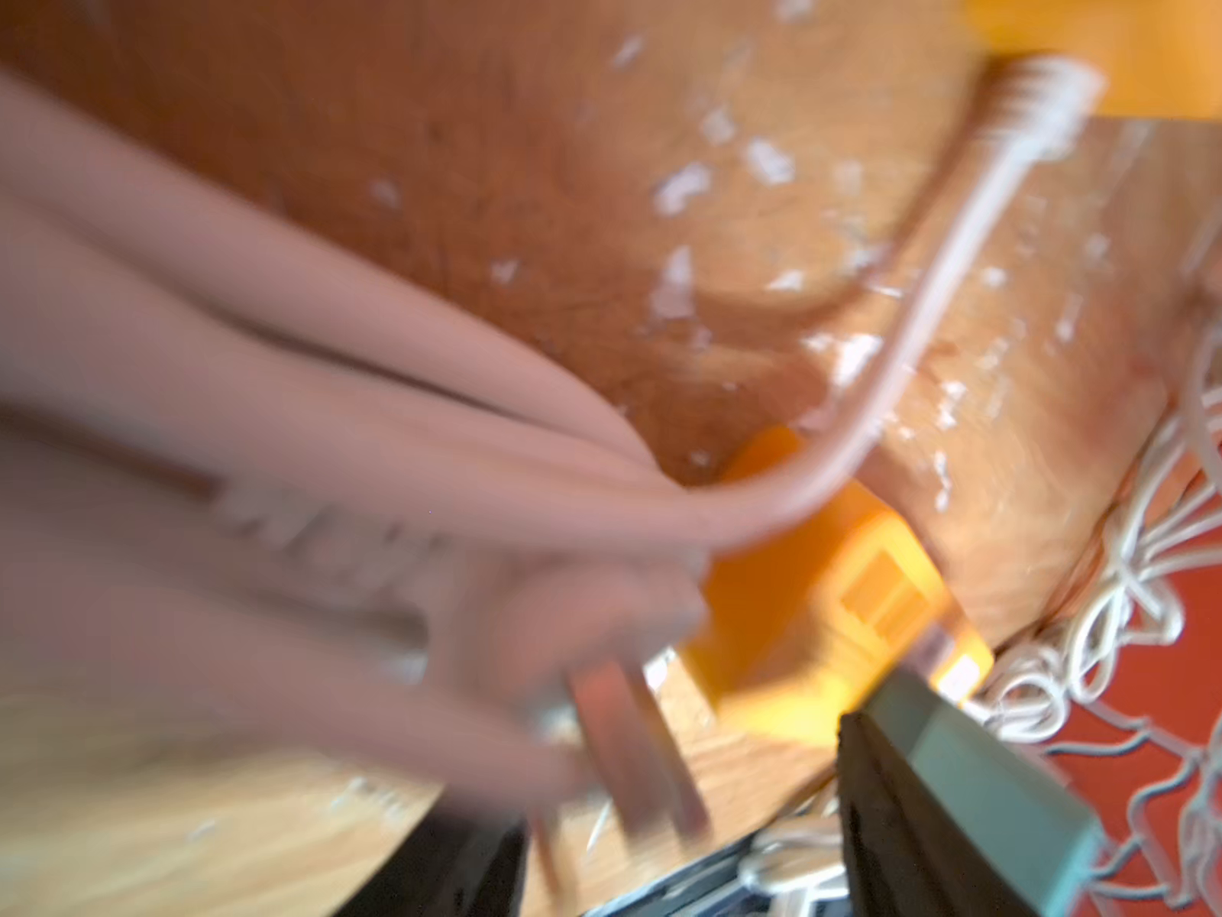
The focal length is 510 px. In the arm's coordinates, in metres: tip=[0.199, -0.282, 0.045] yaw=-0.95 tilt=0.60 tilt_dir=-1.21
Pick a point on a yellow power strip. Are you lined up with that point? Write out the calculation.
Yellow power strip: pixel (813, 604)
Going straight down, the gripper lands at: (614, 625)
Error right in the image ≈ 0.023 m
Error up in the image ≈ 0.024 m
Image right, in the arm's axes = (cos(yaw), sin(yaw)) = (cos(-0.95), sin(-0.95)) = (0.582, -0.813)
Image up, in the arm's axes = (-sin(yaw), cos(yaw)) = (0.813, 0.582)
Move = error right · image right + error up · image up = 0.023 · (0.582, -0.813) + 0.024 · (0.813, 0.582) = (0.033, -0.005) m
Goal = tip + move = (0.199, -0.282) + (0.033, -0.005) = (0.232, -0.287) m
Length of the move = √(0.033² + (-0.005)²) = 0.033 m
Lined up (within 0.02 m)? 0.033 ≥ 0.02, so no
